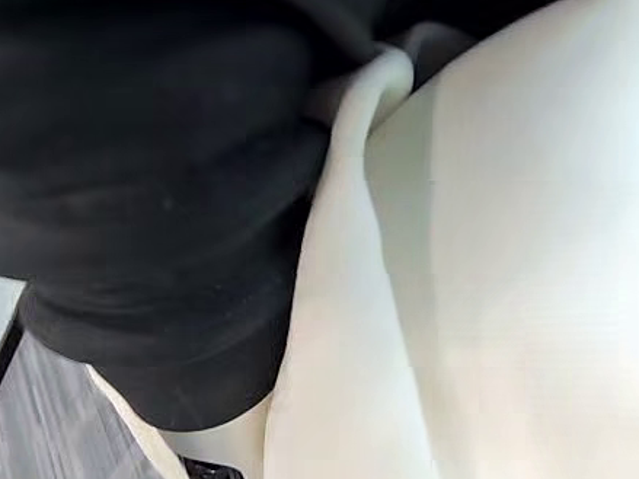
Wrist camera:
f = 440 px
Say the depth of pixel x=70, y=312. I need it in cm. 7.8 cm
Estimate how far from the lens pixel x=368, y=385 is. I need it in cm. 7.5 cm
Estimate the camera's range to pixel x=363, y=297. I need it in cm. 7.6 cm
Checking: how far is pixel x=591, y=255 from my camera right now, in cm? 7.5 cm
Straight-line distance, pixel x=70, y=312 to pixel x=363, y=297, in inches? 2.0 in
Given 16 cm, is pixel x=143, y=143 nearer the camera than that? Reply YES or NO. YES
